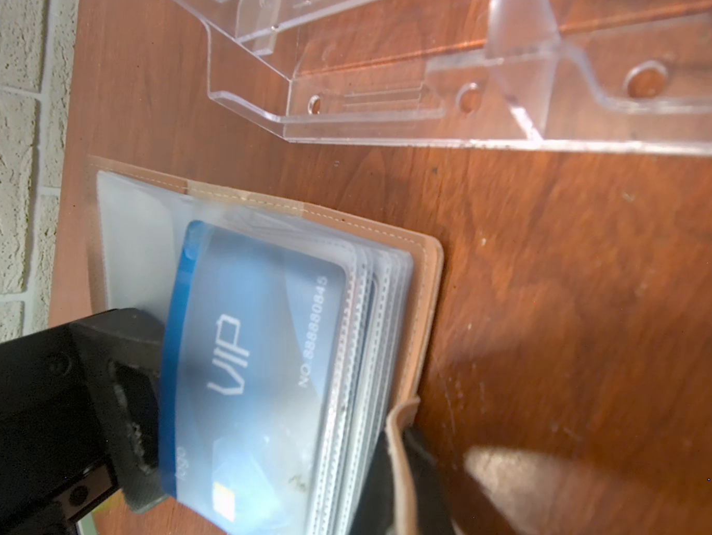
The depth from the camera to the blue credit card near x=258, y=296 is 9 centimetres.
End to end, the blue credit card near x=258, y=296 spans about 9 centimetres.
